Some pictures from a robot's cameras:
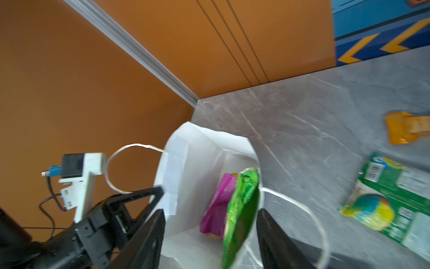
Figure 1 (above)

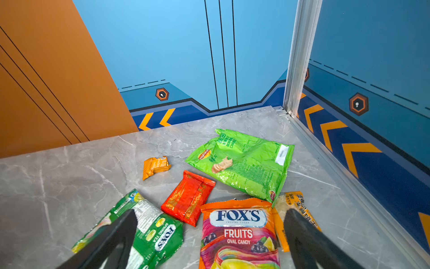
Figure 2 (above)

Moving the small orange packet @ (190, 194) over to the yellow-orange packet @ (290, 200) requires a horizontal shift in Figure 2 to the right.
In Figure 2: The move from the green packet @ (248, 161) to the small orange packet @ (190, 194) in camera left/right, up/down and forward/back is 134 mm to the left, 61 mm down and 29 mm back.
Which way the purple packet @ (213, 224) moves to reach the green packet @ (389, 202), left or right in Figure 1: right.
